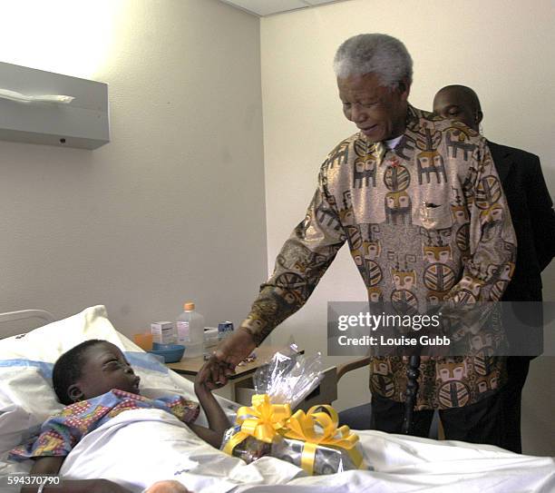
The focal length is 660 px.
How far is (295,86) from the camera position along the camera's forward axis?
4.05 meters

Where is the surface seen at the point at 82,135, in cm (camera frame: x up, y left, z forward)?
(46, 81, 276)

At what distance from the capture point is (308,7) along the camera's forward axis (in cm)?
397

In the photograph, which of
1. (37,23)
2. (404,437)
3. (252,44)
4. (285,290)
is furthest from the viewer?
(252,44)

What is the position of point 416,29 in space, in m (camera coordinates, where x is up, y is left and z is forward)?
(1.19, -0.77, 3.65)

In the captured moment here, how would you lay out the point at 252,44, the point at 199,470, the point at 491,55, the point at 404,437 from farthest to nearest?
the point at 252,44
the point at 491,55
the point at 404,437
the point at 199,470

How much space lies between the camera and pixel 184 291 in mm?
3553

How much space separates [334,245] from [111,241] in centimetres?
138

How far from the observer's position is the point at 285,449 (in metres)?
1.46

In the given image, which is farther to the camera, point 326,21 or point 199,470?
point 326,21

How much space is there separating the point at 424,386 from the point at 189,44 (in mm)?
2375

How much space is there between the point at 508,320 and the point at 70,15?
236 centimetres

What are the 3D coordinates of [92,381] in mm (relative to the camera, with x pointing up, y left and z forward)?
(-404, 552, 1986)

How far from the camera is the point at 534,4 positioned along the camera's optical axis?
3.32 m

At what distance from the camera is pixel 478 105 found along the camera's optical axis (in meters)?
2.94

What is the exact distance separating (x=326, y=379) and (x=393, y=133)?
1.35 metres

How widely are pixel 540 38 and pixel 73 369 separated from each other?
107 inches

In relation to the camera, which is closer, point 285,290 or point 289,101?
point 285,290

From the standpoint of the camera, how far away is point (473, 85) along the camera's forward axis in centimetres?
352

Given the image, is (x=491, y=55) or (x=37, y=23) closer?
(x=37, y=23)

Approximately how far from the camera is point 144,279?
3.31 meters

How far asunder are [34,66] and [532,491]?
2.43 m

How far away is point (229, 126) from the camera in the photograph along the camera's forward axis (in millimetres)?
3877
